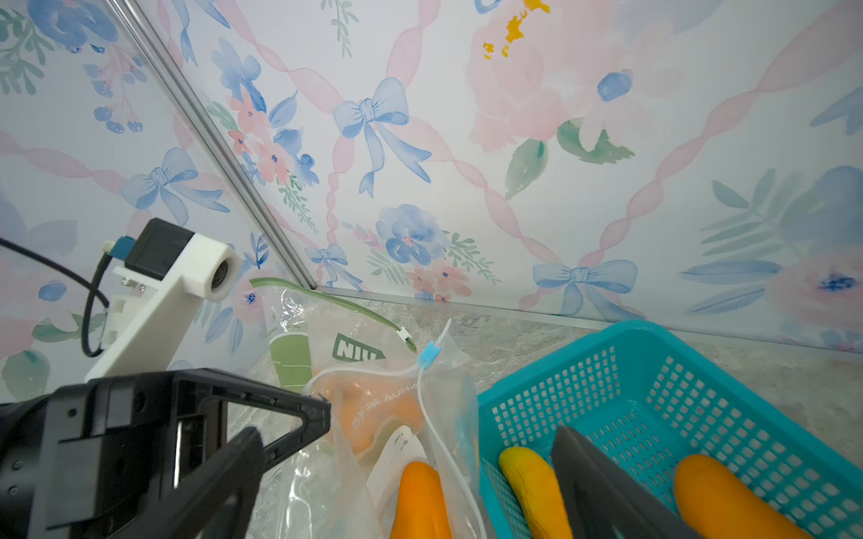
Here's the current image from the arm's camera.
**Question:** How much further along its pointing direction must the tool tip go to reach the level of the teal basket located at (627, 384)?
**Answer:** 234 millimetres

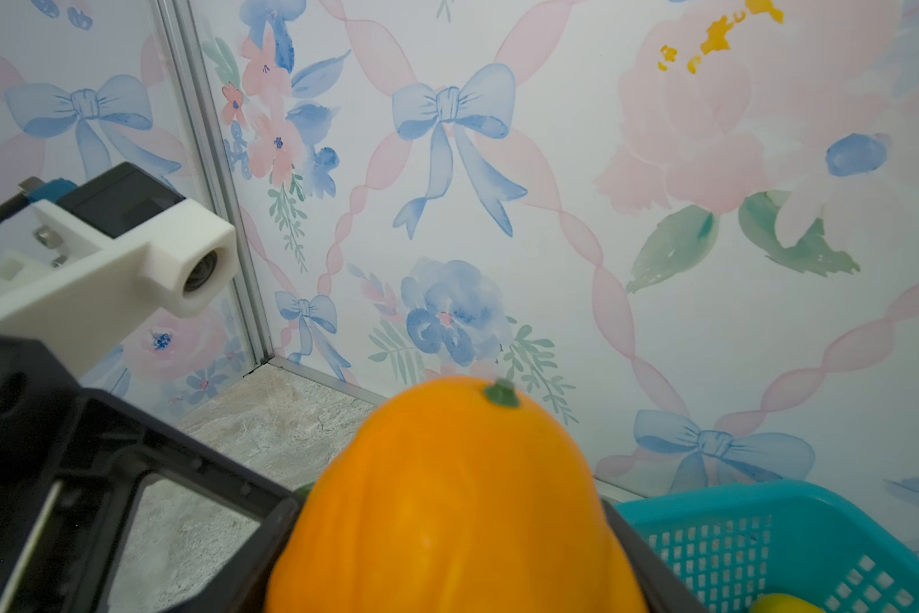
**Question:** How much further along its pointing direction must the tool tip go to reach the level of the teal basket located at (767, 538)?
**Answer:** 134 millimetres

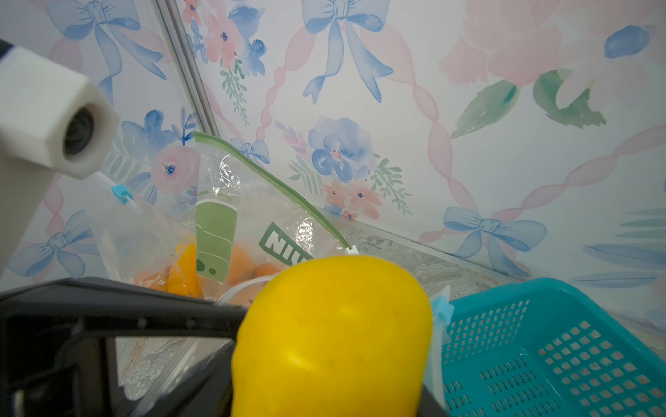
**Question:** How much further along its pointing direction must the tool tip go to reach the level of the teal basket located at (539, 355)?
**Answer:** 149 millimetres

